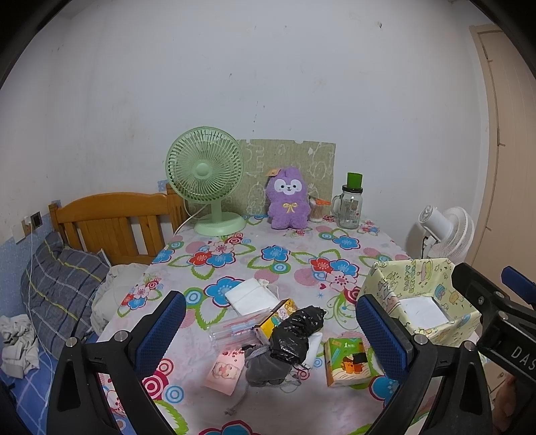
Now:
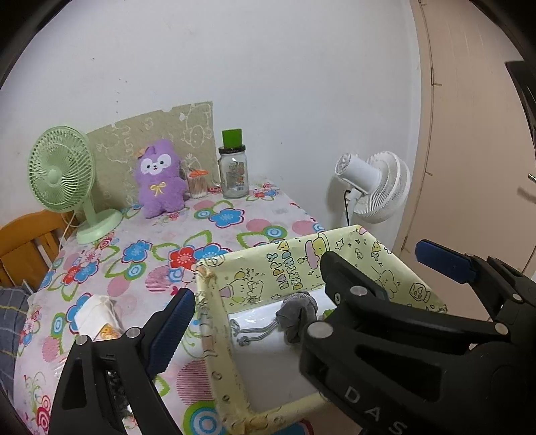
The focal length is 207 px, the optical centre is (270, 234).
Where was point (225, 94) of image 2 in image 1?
[346, 140]
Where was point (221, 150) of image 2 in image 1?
[344, 187]
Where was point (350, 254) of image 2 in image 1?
[439, 276]
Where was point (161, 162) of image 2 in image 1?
[294, 186]
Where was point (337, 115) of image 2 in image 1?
[424, 171]
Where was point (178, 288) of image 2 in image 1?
[325, 285]
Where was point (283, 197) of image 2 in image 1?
[384, 235]
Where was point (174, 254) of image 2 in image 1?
[313, 261]
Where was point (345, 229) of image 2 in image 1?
[440, 259]
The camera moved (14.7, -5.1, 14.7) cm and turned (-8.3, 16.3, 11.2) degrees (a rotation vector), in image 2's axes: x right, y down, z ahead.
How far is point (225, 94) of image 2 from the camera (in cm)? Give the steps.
In image 1: (346, 140)
Lens distortion: too large to triangulate
Depth by eye ≈ 51.7 cm
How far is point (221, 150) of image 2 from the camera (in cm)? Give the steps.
In image 1: (344, 187)
Lens distortion: too large to triangulate
Depth by eye ≈ 49.2 cm
